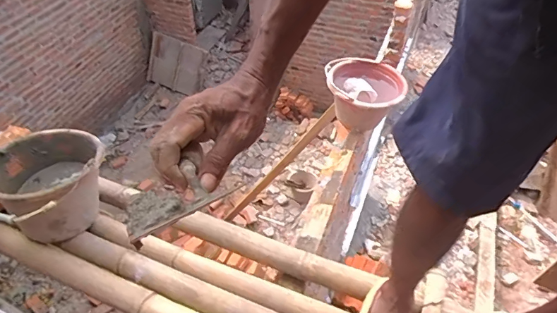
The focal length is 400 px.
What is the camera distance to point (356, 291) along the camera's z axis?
2.927ft

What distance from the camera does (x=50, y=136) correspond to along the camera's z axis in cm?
100.0

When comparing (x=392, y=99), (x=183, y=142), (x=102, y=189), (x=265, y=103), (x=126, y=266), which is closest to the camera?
(x=183, y=142)

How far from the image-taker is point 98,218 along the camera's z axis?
990mm

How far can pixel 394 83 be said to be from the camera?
1294mm

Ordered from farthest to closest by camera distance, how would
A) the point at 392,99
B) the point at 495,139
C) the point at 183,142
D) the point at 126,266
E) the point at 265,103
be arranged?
1. the point at 392,99
2. the point at 126,266
3. the point at 495,139
4. the point at 265,103
5. the point at 183,142

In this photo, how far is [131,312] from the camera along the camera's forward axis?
85.4 cm

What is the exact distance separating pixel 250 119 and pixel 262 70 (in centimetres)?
5.3

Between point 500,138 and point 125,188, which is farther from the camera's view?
point 125,188

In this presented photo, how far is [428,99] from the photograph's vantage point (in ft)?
1.77

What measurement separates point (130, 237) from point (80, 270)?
13.5 centimetres

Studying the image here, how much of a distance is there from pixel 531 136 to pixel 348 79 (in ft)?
2.89

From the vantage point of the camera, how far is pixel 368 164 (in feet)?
5.38

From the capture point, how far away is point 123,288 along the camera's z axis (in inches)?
34.45

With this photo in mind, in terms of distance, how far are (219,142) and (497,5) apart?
1.011ft

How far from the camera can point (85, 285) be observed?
889 millimetres

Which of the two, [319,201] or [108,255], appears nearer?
[108,255]

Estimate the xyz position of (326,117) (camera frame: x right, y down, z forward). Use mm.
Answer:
(259, -216, 2184)

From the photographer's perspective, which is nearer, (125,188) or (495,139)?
(495,139)

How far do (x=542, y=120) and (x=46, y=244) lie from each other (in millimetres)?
1007

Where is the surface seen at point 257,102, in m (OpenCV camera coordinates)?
(-0.021, -0.052, 0.379)

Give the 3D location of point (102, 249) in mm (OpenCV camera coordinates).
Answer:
(-436, 231, 957)

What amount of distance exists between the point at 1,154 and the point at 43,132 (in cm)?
11.4
